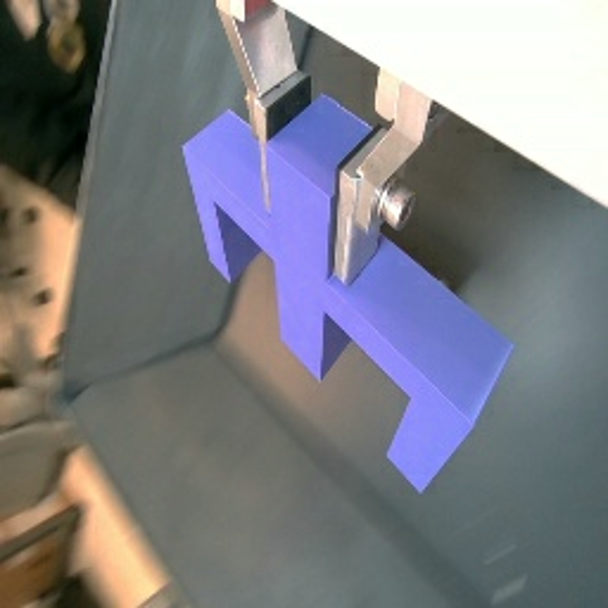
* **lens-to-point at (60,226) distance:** 100.4 in
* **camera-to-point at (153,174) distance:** 18.4 in
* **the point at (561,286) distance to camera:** 13.4 in
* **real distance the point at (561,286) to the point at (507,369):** 3.0 in
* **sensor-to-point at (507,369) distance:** 14.5 in
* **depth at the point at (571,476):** 13.6 in
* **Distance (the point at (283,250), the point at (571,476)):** 13.8 in
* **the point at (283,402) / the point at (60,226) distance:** 104.5 in
